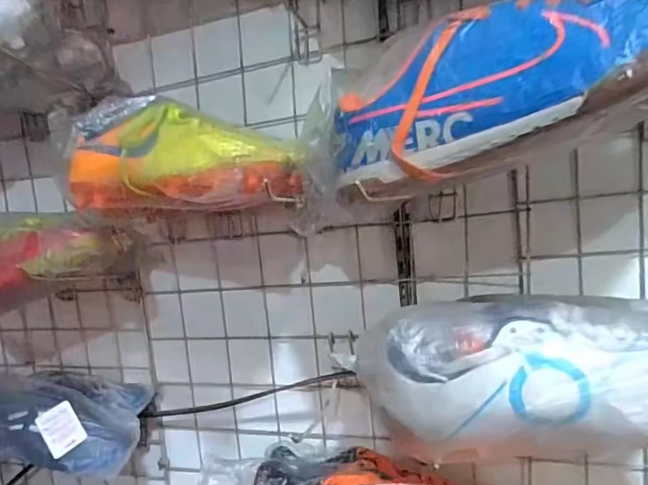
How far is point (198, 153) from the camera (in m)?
0.406
